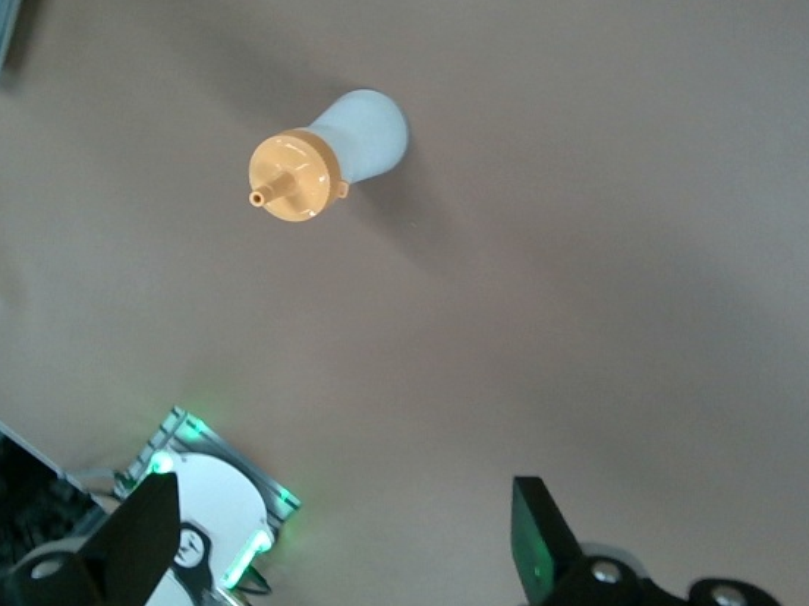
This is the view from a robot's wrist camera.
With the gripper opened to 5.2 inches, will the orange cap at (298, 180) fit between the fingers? Yes.
